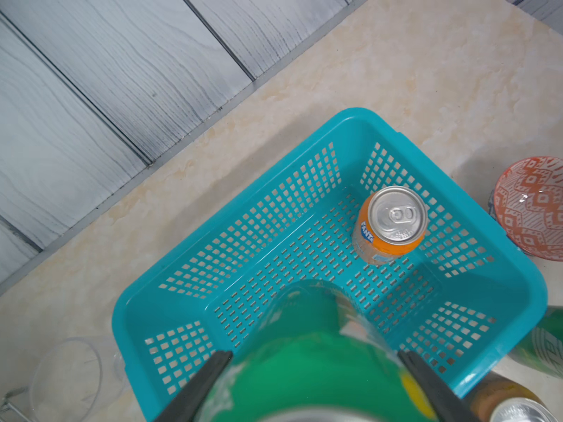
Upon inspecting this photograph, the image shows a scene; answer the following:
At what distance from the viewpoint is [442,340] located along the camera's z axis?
0.222 metres

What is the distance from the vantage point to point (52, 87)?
1.024 feet

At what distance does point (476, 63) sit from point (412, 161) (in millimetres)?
276

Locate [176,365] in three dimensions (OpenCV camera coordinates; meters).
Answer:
(-0.111, 0.156, 0.260)

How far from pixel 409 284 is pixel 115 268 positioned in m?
0.426

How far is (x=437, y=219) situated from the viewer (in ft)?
0.758

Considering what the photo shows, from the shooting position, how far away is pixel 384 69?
382 mm

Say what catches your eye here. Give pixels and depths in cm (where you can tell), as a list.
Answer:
- turquoise basket (503, 292): 19.8 cm
- green can (312, 328)

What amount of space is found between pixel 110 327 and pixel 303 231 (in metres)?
0.306

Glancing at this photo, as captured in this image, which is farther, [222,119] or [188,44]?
[222,119]

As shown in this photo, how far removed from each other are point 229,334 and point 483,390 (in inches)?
11.05

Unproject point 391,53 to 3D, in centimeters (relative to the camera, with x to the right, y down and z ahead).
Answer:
(18.6, -24.6, 38.7)

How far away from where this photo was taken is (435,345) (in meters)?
0.220

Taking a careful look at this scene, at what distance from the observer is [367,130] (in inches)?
9.97

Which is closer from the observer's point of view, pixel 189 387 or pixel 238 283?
pixel 189 387

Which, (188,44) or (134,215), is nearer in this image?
(188,44)

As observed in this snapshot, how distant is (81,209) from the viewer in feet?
1.423

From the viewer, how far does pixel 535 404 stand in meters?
0.150
